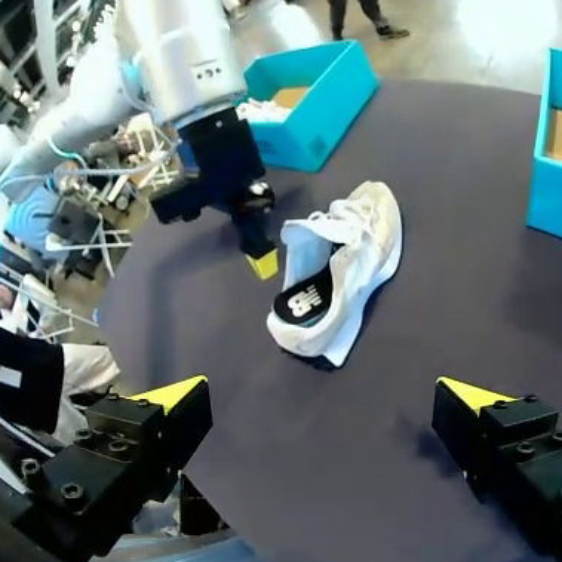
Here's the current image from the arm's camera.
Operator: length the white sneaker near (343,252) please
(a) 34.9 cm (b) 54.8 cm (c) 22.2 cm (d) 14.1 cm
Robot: (c)
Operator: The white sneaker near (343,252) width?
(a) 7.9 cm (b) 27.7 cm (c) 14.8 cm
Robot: (c)
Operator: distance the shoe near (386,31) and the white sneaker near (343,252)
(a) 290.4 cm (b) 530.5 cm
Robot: (a)
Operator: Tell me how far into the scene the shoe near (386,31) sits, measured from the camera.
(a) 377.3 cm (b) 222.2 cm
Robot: (b)
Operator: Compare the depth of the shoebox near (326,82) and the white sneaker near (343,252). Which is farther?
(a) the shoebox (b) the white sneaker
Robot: (a)
